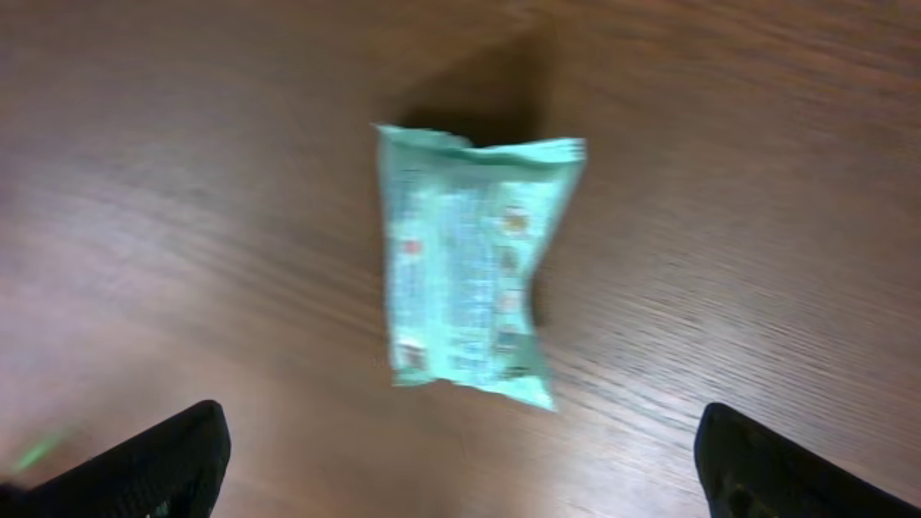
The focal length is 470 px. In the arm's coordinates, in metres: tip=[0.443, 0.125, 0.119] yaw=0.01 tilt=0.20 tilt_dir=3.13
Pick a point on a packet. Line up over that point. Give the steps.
Packet: at (475, 199)
Where the gripper would land: (505, 252)
Error right in the image ~ -0.011 m
Error up in the image ~ 0.021 m
Image right, in the arm's axes = (cos(yaw), sin(yaw)) = (cos(0.01), sin(0.01)) = (1.000, 0.010)
Image up, in the arm's axes = (-sin(yaw), cos(yaw)) = (-0.010, 1.000)
Move = error right * image right + error up * image up = -0.011 * (1.000, 0.010) + 0.021 * (-0.010, 1.000) = (-0.011, 0.021) m
Target = tip + move = (0.443, 0.125) + (-0.011, 0.021) = (0.432, 0.146) m
Length of the move = sqrt((-0.011)**2 + 0.021**2) = 0.024 m
Lined up before moving (within 0.02 m)? 0.024 >= 0.02, so no
